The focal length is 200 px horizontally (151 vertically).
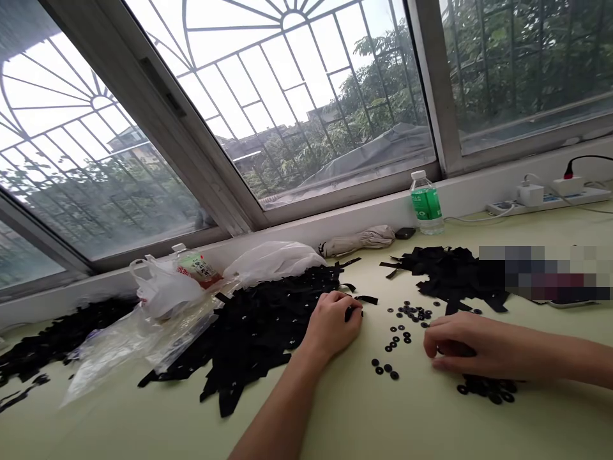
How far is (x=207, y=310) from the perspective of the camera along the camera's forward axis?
0.524 m

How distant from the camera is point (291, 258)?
601mm

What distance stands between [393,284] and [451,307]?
0.114 metres

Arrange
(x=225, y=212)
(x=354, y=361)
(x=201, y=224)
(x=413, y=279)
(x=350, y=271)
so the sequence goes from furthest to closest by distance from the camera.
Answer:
(x=201, y=224) > (x=225, y=212) > (x=350, y=271) > (x=413, y=279) > (x=354, y=361)

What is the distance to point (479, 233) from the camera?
48.0cm

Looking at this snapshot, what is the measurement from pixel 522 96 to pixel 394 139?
0.917 meters

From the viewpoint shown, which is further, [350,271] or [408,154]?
[408,154]

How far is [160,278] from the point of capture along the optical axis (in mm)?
563

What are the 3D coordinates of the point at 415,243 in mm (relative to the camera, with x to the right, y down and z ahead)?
(296, 47, 529)

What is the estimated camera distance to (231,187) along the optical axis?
0.707m

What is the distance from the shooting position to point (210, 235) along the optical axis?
825mm

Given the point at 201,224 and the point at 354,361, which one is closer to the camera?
the point at 354,361

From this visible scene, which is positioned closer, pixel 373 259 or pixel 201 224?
pixel 373 259

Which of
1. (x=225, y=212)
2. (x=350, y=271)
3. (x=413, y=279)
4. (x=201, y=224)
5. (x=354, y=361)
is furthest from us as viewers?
(x=201, y=224)

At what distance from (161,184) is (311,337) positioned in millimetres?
9106

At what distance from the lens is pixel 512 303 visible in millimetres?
281

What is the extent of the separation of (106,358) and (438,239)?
857 millimetres

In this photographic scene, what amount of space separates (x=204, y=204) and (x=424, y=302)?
724 mm

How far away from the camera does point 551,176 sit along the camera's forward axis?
462 mm

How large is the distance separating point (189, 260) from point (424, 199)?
694mm

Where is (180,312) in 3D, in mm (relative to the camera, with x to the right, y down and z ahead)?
(-310, 273, 541)

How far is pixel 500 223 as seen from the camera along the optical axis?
492 millimetres

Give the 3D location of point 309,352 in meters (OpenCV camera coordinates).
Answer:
(0.005, 0.214, 0.275)
